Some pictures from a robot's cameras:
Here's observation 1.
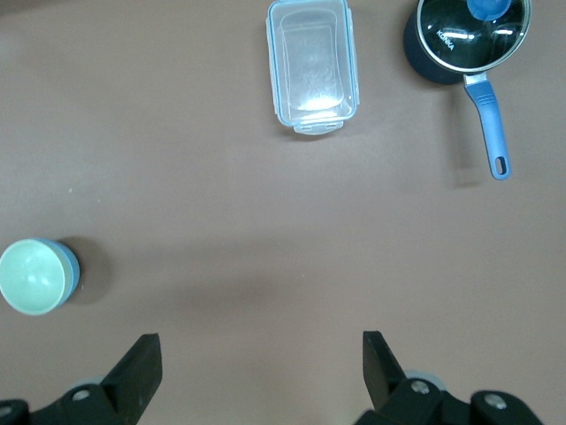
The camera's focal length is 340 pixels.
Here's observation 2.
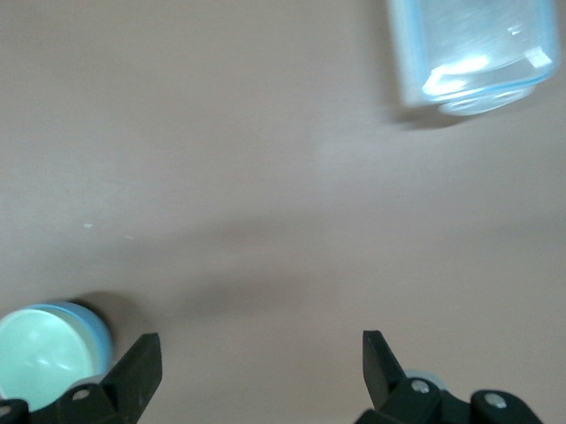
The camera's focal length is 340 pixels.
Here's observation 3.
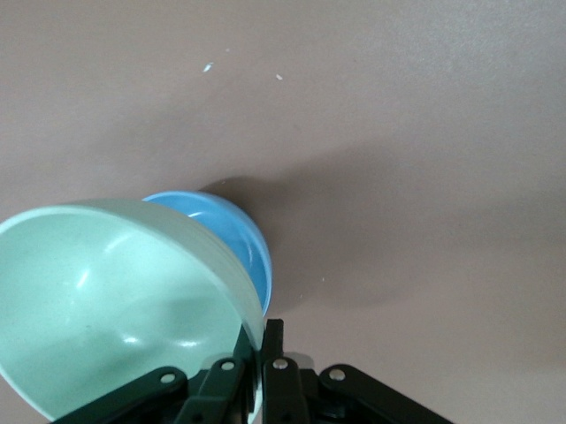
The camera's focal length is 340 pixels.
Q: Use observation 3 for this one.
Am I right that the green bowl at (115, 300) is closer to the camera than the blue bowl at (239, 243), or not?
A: Yep.
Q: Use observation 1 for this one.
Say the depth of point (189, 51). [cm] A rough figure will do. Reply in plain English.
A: Point (189, 51) sits about 62 centimetres away.
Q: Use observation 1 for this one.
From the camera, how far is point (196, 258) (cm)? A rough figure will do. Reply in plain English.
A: I'd say 66 centimetres.
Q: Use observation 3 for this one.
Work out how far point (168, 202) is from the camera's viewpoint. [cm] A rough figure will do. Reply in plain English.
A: Somewhere near 26 centimetres.
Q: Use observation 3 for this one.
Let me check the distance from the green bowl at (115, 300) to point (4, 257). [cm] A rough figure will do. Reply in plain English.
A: 6 centimetres
